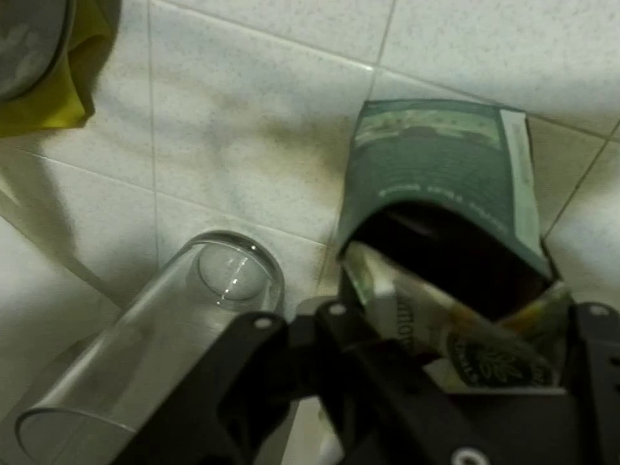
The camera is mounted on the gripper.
Point 169,88 sits deeper in the scene than point 216,411, by 15.7 centimeters.
Between point 560,313 and point 17,148, the one lying at greater depth is point 17,148.
From the lens, point 268,160 is about 25.6 centimeters away.
